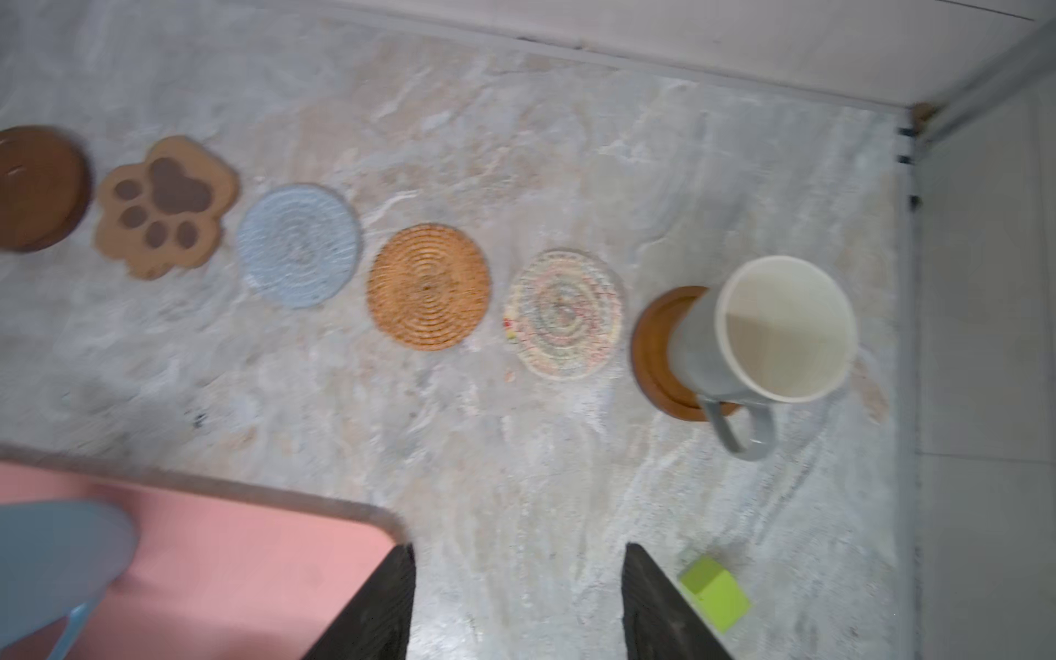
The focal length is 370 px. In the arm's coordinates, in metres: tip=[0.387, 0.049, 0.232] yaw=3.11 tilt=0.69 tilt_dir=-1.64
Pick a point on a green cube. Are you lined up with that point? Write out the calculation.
Green cube: pixel (720, 601)
Where the gripper would land if lowered straight down: (507, 478)
Error right in the picture ≈ 0.154 m
Error up in the picture ≈ -0.076 m
Picture right, in the arm's axes = (cos(yaw), sin(yaw)) = (cos(3.11), sin(3.11)) = (-1.000, 0.032)
Picture up, in the arm's axes = (-sin(yaw), cos(yaw)) = (-0.032, -1.000)
Move = error right × picture right + error up × picture up = 0.154 × (-1.000, 0.032) + (-0.076) × (-0.032, -1.000) = (-0.152, 0.081) m
Goal = tip + move = (0.387, 0.049) + (-0.152, 0.081) = (0.235, 0.130) m
Distance to move = √((-0.152)² + 0.081²) = 0.172 m
Lined up (within 0.02 m)? 0.172 ≥ 0.02, so no
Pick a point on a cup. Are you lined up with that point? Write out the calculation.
Cup: pixel (782, 335)
Where the gripper would land if lowered straight down: (507, 478)
Error right in the picture ≈ 0.186 m
Error up in the picture ≈ 0.094 m
Picture right, in the arm's axes = (cos(yaw), sin(yaw)) = (cos(3.11), sin(3.11)) = (-1.000, 0.032)
Picture up, in the arm's axes = (-sin(yaw), cos(yaw)) = (-0.032, -1.000)
Move = error right × picture right + error up × picture up = 0.186 × (-1.000, 0.032) + 0.094 × (-0.032, -1.000) = (-0.189, -0.088) m
Goal = tip + move = (0.387, 0.049) + (-0.189, -0.088) = (0.198, -0.039) m
Distance to move = √((-0.189)² + (-0.088)²) = 0.208 m
Lined up (within 0.02 m)? 0.208 ≥ 0.02, so no
